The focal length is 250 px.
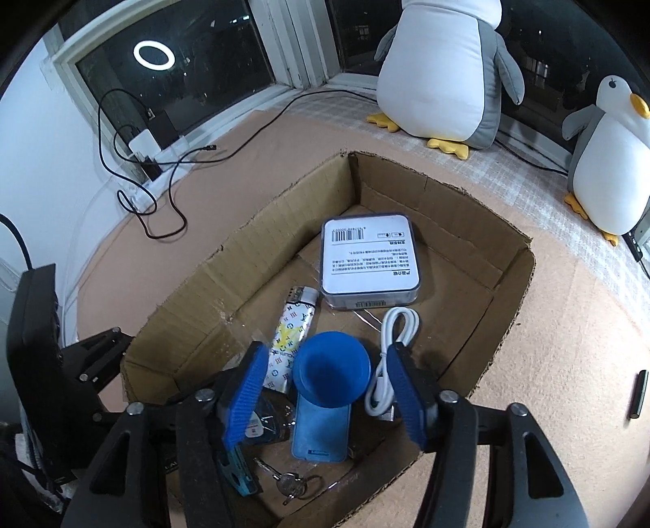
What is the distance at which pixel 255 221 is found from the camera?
0.173 meters

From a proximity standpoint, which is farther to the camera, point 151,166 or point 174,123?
point 174,123

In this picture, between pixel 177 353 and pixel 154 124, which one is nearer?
pixel 177 353

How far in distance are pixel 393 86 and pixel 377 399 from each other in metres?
0.348

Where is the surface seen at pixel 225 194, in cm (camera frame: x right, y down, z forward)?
(-13.3, -11.4, 29.8)

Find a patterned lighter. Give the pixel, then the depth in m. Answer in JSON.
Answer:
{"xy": [291, 329], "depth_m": 0.176}

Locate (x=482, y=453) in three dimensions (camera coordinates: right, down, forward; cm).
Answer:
(11.0, 12.1, 12.0)

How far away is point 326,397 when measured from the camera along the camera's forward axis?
0.141 metres

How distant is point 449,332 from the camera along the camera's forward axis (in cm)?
16.2

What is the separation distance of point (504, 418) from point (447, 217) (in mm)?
146

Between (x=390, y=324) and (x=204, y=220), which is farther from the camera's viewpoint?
(x=204, y=220)

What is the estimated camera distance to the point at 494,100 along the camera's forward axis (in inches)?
7.59

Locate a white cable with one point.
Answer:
(386, 333)

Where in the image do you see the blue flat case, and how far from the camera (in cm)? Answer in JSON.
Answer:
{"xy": [321, 431], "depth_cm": 14.2}

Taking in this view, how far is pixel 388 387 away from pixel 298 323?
77 mm

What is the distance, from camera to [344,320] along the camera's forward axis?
7.28 inches

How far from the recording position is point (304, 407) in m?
0.151

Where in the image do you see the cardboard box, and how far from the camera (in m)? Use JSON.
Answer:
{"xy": [508, 284], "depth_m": 0.138}

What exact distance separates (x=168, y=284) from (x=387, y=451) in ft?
0.871

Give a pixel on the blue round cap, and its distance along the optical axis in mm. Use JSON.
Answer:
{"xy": [331, 374], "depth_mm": 147}

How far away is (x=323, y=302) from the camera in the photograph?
0.195 metres

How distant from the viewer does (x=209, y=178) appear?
0.329m

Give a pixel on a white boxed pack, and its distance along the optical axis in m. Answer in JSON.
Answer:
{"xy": [368, 260], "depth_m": 0.171}
